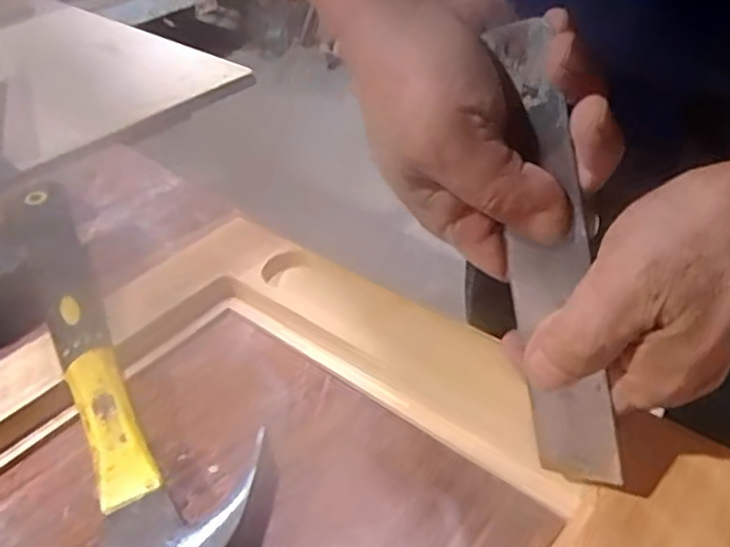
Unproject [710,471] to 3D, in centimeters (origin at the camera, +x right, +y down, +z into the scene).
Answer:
(14.3, 8.1, 28.5)

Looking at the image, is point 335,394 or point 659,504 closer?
point 659,504

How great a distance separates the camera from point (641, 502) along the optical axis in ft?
0.916

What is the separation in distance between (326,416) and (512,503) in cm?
10.4

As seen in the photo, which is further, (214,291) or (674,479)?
(214,291)

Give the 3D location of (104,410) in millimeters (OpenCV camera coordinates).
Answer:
(-127, 66, 345)

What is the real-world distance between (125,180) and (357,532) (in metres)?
0.399

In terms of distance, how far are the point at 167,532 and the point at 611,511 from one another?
182mm

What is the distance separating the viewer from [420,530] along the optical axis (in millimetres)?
307

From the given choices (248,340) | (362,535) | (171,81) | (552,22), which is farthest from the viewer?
(171,81)

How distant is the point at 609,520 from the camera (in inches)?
10.88

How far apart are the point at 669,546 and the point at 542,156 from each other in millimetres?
155

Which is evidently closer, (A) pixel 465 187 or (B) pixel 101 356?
(A) pixel 465 187

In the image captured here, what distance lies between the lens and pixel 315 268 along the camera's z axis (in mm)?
445

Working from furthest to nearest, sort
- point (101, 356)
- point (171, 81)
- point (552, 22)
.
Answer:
point (171, 81)
point (101, 356)
point (552, 22)

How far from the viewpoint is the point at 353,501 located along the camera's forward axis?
12.69 inches

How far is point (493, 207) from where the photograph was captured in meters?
0.245

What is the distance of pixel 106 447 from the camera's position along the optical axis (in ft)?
1.075

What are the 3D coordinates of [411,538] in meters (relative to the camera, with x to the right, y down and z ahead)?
(0.021, 0.114, 0.305)

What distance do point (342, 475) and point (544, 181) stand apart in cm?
17.5

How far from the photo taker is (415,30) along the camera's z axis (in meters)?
0.243

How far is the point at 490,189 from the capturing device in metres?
0.241

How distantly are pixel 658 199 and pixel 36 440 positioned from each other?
12.80 inches
